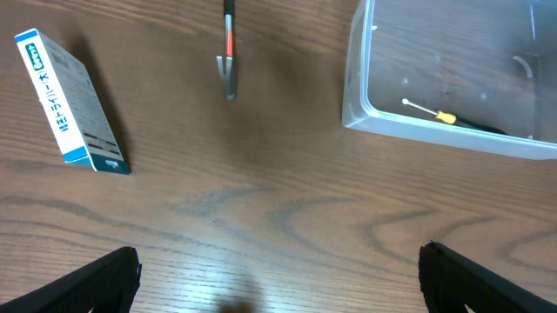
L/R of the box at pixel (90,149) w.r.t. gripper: Left
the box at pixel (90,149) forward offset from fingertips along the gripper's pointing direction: 164 millimetres
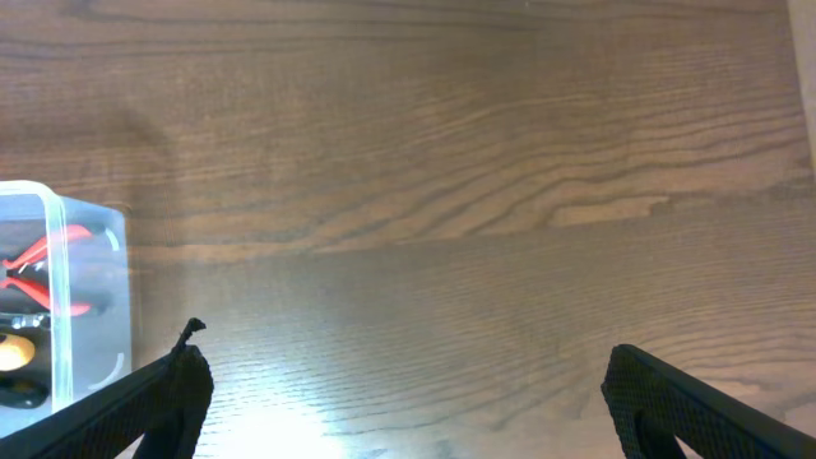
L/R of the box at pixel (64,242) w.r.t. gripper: Left
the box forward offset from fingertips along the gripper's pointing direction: 173 millimetres
